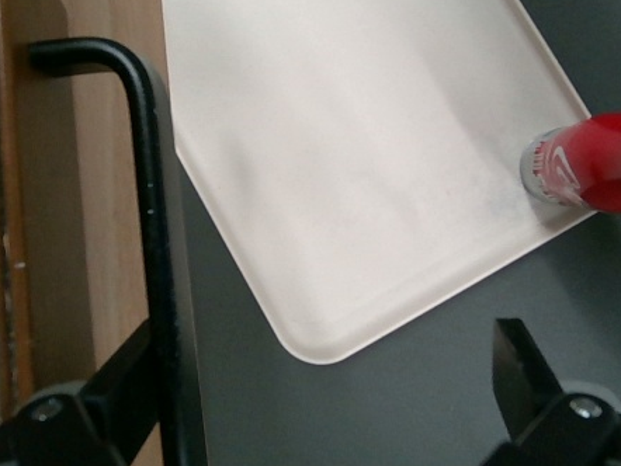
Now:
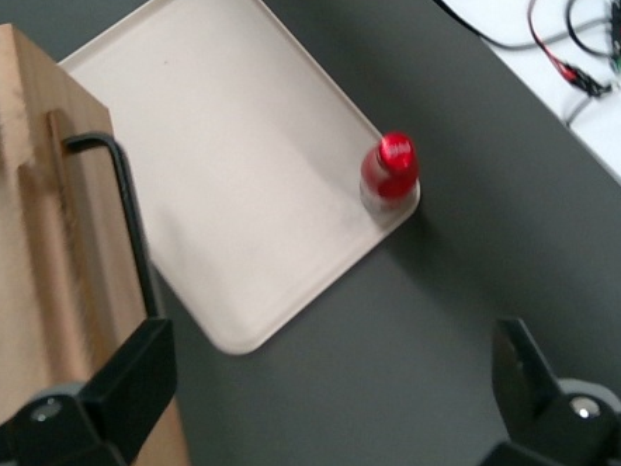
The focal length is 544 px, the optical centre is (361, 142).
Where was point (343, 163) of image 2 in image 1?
[503, 116]
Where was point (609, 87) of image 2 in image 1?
out of view
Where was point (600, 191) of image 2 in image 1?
out of view
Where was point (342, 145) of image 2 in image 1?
[505, 88]
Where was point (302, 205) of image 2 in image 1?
[432, 168]
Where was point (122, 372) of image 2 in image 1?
on the gripper
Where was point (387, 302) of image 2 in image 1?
[533, 331]
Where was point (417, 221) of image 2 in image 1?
[599, 222]
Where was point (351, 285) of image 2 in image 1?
[486, 297]
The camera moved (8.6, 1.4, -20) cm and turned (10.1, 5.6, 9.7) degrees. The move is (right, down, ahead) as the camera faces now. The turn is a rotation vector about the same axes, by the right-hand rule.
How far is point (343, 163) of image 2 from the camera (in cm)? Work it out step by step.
In image 1: (503, 116)
Lens distortion: small
Without the rotation = (503, 116) rotated by (-10.1, -5.6, -9.7) degrees = (450, 193)
Parallax in x = 450 − 343 = 107 px
Pixels from centre = 450 − 361 = 89 px
Depth = (focal length × move right − pixels from centre × move ahead) / parallax = (544 × 8.6 − 89 × (-20)) / 107 = (4678.4 − (-1780)) / 107 = 6458.4 / 107 = 60.4 cm
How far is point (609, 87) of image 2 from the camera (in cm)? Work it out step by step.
In image 1: out of view, so can't triangulate
Depth by eye ≈ 63.7 cm
